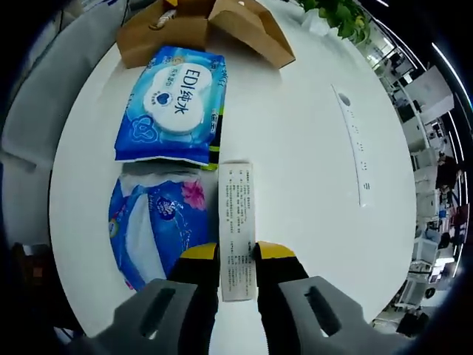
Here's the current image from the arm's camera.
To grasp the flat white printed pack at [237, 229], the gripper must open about 1.1 in.
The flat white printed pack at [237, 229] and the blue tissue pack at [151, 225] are 2.7 in apart.
